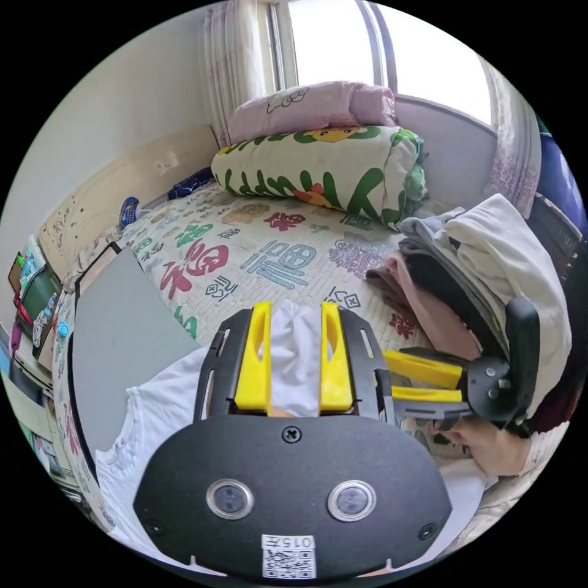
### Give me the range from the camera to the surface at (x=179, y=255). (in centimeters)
66.5 centimeters.

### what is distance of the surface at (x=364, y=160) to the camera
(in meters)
0.499 meters.

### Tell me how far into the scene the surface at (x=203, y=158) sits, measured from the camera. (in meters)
1.729 meters.

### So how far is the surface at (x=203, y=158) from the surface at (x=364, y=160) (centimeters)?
247.3 centimeters.

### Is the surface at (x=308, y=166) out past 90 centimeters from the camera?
No.

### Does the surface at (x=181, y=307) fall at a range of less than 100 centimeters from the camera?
Yes.

